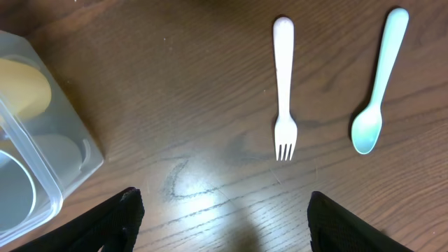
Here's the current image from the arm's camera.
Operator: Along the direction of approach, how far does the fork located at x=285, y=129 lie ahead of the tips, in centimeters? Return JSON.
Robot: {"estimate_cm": 16.0}
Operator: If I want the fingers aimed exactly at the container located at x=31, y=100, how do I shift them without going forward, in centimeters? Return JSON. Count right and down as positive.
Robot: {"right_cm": -17.9, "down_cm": -0.5}
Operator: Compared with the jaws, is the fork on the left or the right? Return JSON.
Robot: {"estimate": "right"}
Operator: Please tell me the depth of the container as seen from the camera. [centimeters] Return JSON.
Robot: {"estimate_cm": 21.0}
